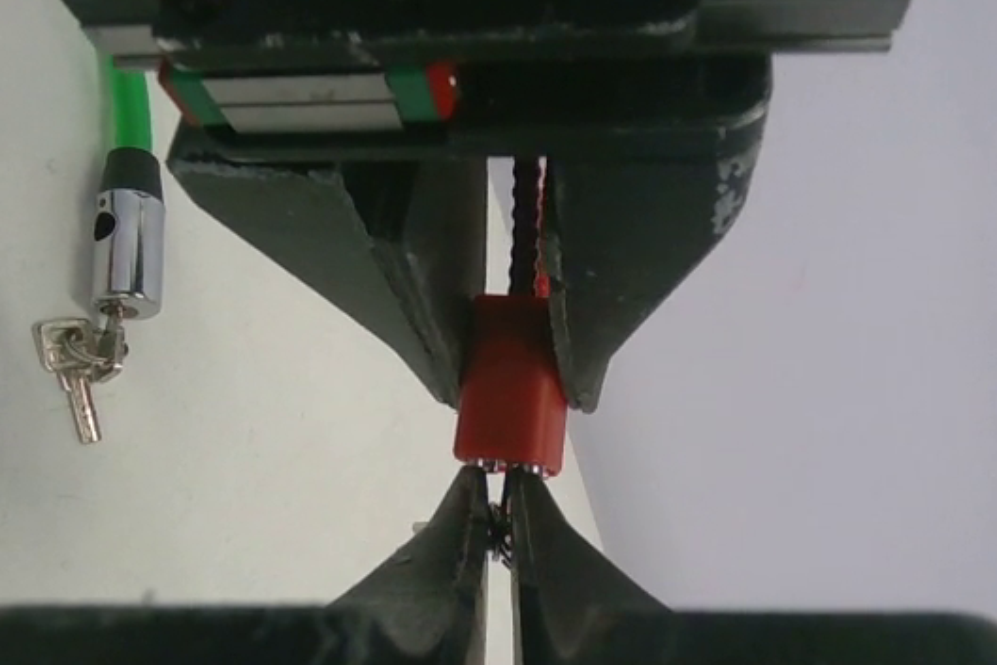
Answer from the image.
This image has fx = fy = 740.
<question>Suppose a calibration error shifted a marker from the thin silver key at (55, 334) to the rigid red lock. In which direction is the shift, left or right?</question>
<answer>right</answer>
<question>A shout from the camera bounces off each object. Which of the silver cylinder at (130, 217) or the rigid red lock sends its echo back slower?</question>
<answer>the silver cylinder</answer>
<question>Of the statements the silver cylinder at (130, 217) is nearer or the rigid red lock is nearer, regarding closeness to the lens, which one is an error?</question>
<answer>the silver cylinder is nearer</answer>
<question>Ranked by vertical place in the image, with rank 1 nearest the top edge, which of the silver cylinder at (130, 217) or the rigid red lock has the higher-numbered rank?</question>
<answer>the rigid red lock</answer>
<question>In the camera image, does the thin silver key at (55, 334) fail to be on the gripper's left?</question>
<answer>no</answer>
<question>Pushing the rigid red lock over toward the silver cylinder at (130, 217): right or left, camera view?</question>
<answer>left</answer>
